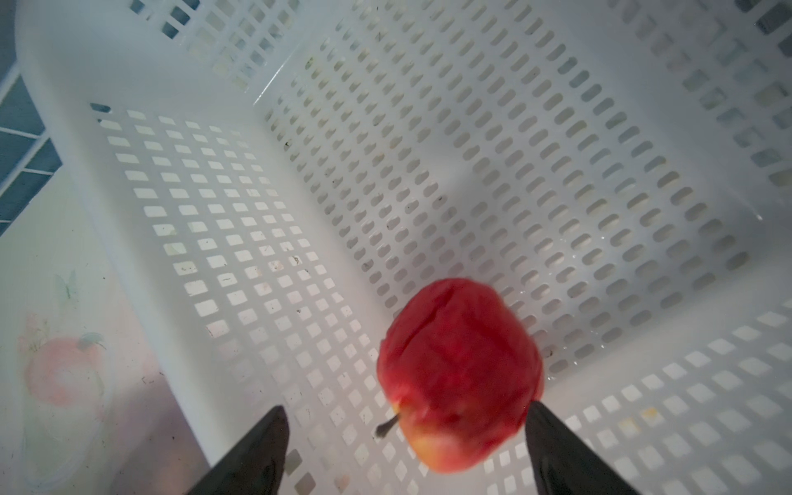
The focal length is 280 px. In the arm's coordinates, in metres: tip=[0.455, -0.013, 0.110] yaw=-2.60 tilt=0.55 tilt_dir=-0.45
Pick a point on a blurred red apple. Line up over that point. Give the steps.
Blurred red apple: pixel (458, 372)
Where the gripper would land: (420, 376)
Error right in the picture ≈ 0.015 m
Error up in the picture ≈ 0.002 m
Picture right, in the arm's axes = (cos(yaw), sin(yaw)) = (cos(-2.60), sin(-2.60)) = (-0.857, -0.516)
Picture up, in the arm's axes = (-sin(yaw), cos(yaw)) = (0.516, -0.857)
Move = error right × picture right + error up × picture up = 0.015 × (-0.857, -0.516) + 0.002 × (0.516, -0.857) = (-0.012, -0.009) m
Target = tip + move = (0.455, -0.013) + (-0.012, -0.009) = (0.443, -0.022) m
Distance to move = √((-0.012)² + (-0.009)²) = 0.015 m
Lined up before moving (within 0.02 m)? 0.015 < 0.02, so yes
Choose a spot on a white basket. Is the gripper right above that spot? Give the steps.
White basket: pixel (471, 149)
Where the gripper would land: (420, 376)
Error right in the picture ≈ 0.017 m
Error up in the picture ≈ 0.110 m
Picture right, in the arm's axes = (cos(yaw), sin(yaw)) = (cos(-2.60), sin(-2.60)) = (-0.857, -0.516)
Picture up, in the arm's axes = (-sin(yaw), cos(yaw)) = (0.516, -0.857)
Move = error right × picture right + error up × picture up = 0.017 × (-0.857, -0.516) + 0.110 × (0.516, -0.857) = (0.042, -0.103) m
Target = tip + move = (0.455, -0.013) + (0.042, -0.103) = (0.497, -0.116) m
Distance to move = √(0.042² + (-0.103)²) = 0.111 m
Lined up (within 0.02 m)? 0.111 ≥ 0.02, so no
